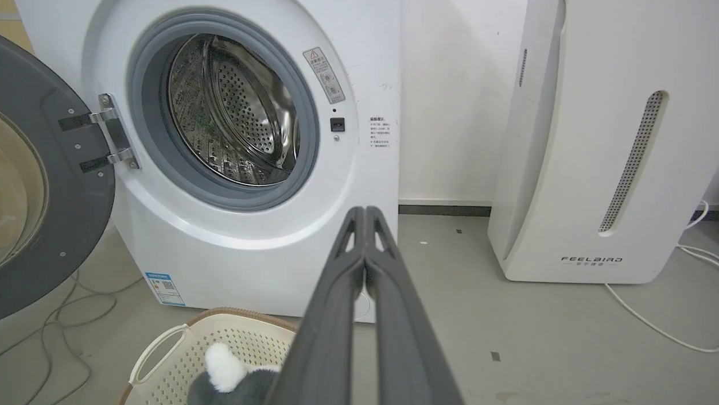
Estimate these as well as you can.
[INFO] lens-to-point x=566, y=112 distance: 50.7cm
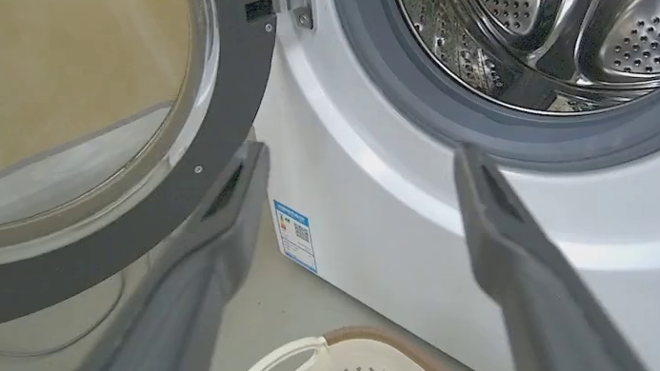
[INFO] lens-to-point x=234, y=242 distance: 9.0cm
